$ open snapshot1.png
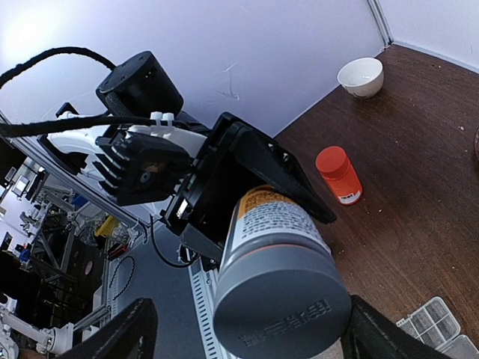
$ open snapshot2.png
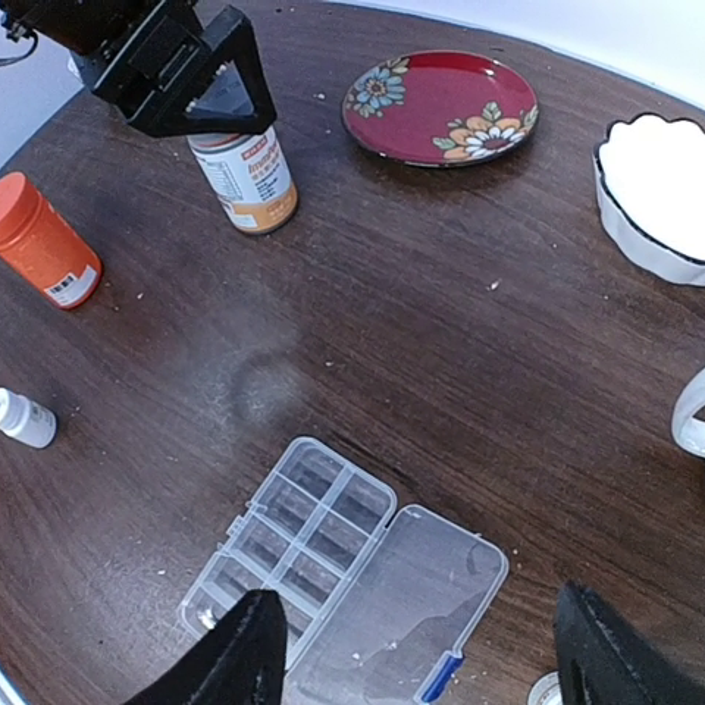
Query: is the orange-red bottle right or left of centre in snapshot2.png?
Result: Left.
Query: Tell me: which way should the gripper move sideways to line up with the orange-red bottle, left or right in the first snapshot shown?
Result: Right.
